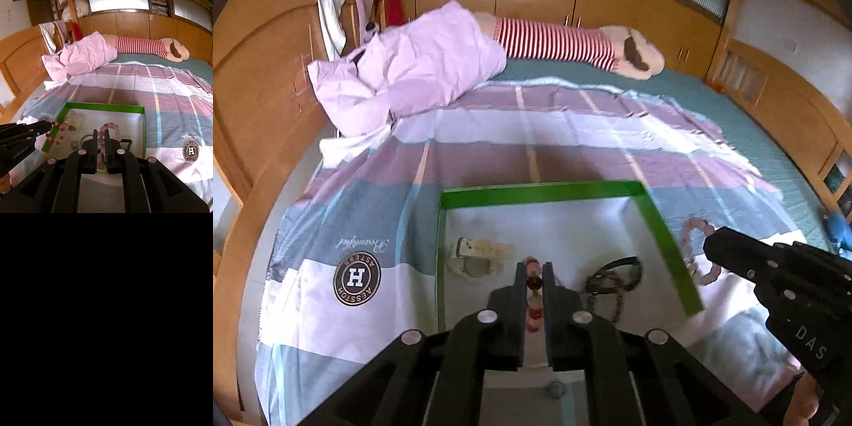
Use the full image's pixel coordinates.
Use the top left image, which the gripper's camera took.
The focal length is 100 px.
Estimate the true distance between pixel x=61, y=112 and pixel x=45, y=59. 503 millimetres
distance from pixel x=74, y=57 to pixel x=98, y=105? 472 millimetres
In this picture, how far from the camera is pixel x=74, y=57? 610 millimetres
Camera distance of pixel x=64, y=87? 532 millimetres
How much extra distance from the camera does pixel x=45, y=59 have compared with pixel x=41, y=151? 338 millimetres
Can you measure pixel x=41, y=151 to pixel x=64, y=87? 398 millimetres
